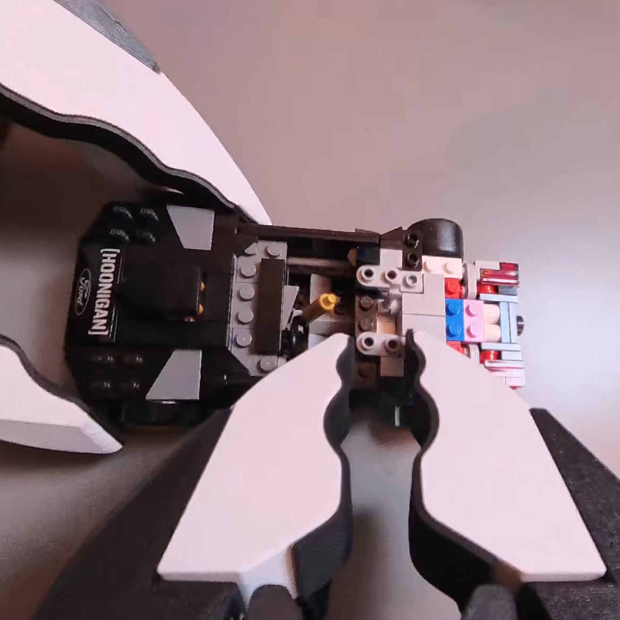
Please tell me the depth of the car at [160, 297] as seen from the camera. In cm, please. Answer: 13.9 cm or so.
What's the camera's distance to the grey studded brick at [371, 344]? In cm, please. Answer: It's about 14.5 cm away.
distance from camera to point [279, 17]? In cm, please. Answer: The camera is 22.0 cm from point [279, 17].
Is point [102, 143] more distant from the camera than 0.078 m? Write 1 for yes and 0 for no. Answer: 1
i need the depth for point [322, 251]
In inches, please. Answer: Depth: 6.2 in.
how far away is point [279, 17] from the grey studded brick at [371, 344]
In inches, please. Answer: About 6.5 in apart.
